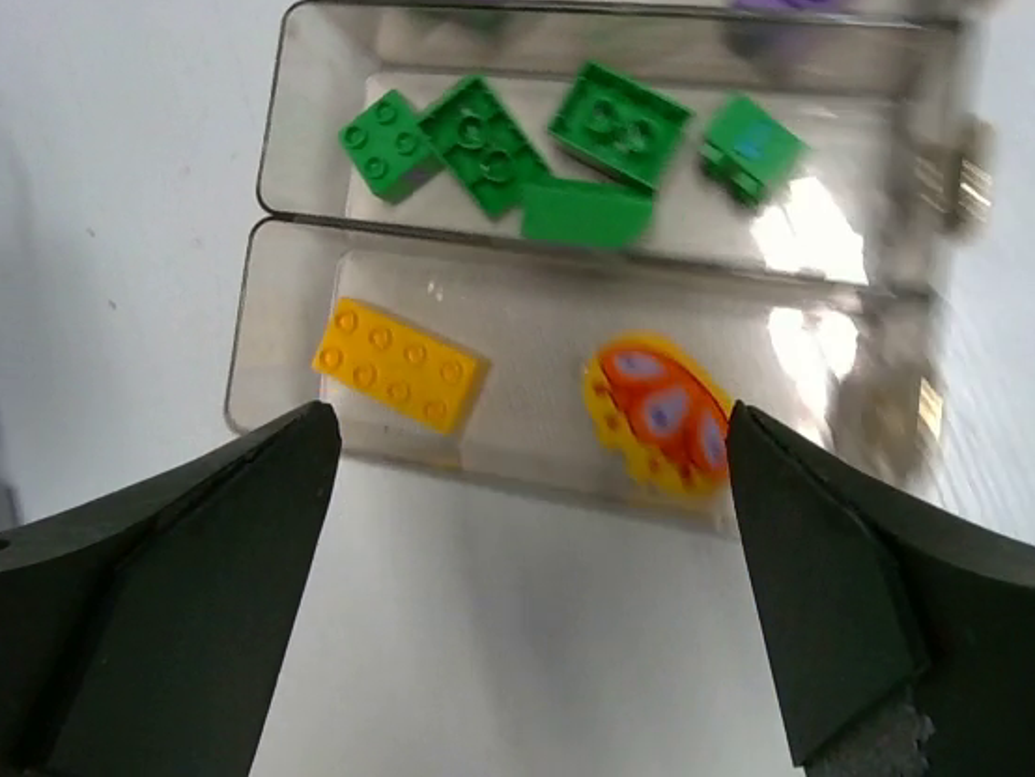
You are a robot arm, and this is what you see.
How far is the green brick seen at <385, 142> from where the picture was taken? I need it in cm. 29.2 cm
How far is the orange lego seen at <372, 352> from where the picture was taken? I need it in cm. 28.9 cm
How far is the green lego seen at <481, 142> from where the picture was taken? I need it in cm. 28.4 cm
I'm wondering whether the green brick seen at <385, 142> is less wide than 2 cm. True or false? False
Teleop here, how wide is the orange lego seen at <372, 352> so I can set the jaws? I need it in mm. 31 mm
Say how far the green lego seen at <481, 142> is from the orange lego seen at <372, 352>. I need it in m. 0.092 m
